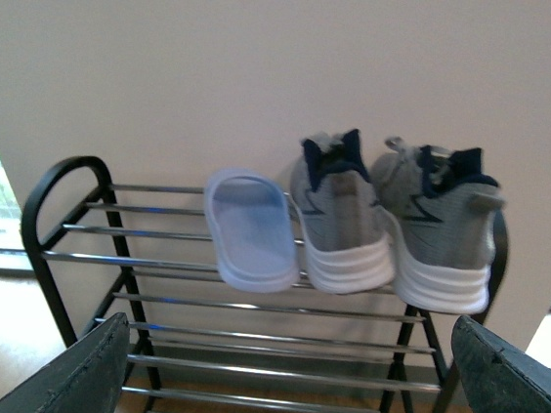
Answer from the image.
Q1. The pale blue-white foam slide sideways from the fingers: how far? Use a full sentence.
A1. For the fingers to line up with the pale blue-white foam slide, the hand should shift 23 millimetres to the left.

Q2. Suppose you drive the end effector forward by 100 millimetres. Would you still come up short of the pale blue-white foam slide?
A2. yes

